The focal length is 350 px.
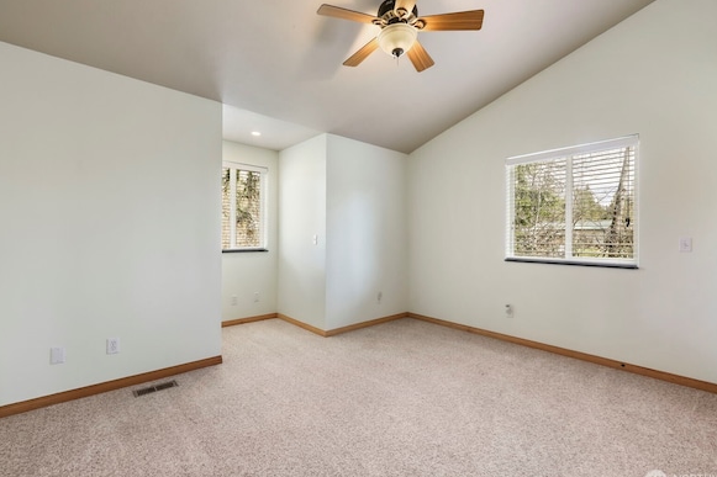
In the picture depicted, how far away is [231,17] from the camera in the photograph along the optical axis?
2.39 m

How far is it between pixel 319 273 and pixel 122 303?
79.7 inches

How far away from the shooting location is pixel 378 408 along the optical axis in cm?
245

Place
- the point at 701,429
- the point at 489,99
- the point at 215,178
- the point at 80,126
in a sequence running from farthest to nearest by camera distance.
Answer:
the point at 489,99
the point at 215,178
the point at 80,126
the point at 701,429

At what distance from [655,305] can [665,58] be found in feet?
6.94

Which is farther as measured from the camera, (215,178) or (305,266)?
(305,266)

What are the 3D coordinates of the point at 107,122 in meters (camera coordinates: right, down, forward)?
(-1.94, -0.90, 2.70)

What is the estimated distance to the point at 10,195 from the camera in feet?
7.67

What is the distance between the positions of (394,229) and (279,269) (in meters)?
1.75

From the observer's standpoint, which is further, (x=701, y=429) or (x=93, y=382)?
(x=93, y=382)

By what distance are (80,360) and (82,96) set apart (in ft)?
6.43

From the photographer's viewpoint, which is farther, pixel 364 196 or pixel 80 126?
pixel 364 196

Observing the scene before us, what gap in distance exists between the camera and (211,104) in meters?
3.22

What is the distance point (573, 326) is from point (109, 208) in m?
4.29

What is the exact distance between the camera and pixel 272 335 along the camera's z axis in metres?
4.17

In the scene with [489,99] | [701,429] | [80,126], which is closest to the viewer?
[701,429]

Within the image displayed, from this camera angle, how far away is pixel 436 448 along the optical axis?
6.53ft

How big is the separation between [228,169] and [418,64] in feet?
10.0

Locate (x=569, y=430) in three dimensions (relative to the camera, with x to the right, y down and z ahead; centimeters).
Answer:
(132, 120, 215)

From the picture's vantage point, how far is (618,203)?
321cm

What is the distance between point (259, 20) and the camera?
2454 mm

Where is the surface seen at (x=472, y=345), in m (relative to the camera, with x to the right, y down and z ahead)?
(1.25, 1.18, 3.80)

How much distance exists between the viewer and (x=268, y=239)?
4.98 m
